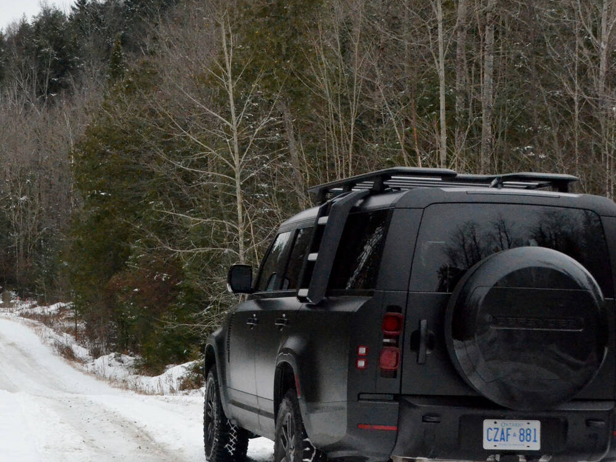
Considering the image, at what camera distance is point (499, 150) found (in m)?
20.8

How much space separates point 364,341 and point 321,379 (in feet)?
1.88

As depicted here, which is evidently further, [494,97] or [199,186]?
[199,186]

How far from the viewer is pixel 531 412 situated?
5.23 metres

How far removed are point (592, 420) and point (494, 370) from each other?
2.51 ft

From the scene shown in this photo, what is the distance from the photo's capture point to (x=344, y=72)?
2310 centimetres

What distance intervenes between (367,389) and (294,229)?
8.48 feet

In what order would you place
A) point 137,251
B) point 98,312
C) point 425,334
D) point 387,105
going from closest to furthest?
point 425,334 → point 387,105 → point 137,251 → point 98,312

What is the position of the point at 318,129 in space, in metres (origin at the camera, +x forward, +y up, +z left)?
(24.52, 2.86, -0.26)

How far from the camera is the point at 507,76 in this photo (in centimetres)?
2169

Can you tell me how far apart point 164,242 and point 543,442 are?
76.9 feet

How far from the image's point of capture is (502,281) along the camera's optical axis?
16.6 ft

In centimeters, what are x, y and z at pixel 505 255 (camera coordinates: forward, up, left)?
(516, -15, -115)

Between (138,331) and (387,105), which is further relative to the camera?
(138,331)

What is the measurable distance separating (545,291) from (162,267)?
25407 mm

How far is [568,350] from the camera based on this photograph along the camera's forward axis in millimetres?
5153

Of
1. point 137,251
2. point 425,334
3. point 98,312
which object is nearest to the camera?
point 425,334

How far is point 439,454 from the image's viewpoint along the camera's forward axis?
516cm

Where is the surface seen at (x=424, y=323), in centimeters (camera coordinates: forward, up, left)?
(520, -56, -69)

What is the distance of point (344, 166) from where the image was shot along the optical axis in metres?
22.8

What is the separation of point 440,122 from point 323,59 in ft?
15.1

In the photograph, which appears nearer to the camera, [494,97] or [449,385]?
[449,385]

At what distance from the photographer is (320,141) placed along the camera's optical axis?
24006mm
